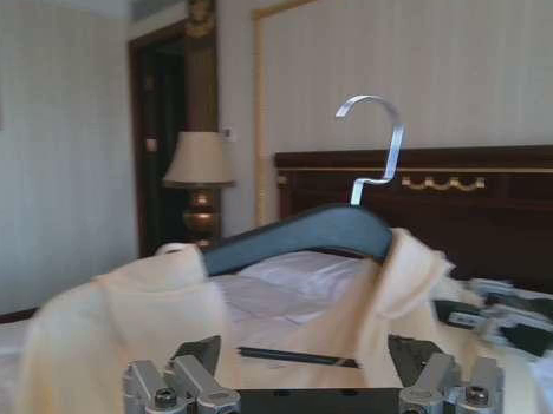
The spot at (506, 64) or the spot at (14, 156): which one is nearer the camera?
Of the spot at (506, 64) and the spot at (14, 156), the lower depth value goes to the spot at (506, 64).
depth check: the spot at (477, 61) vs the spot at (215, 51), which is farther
Of the spot at (477, 61) and the spot at (215, 51), the one sitting further away is the spot at (215, 51).
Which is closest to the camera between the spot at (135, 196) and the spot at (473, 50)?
For the spot at (135, 196) versus the spot at (473, 50), closer to the camera is the spot at (473, 50).
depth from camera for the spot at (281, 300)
Measured from the camera, the spot at (281, 300) is 1.63 m away.
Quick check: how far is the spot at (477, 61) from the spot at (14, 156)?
The spot at (477, 61) and the spot at (14, 156) sit about 3.02 m from each other.
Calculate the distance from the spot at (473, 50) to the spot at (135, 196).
The distance of the spot at (473, 50) from the spot at (135, 196) is about 2.90 m.
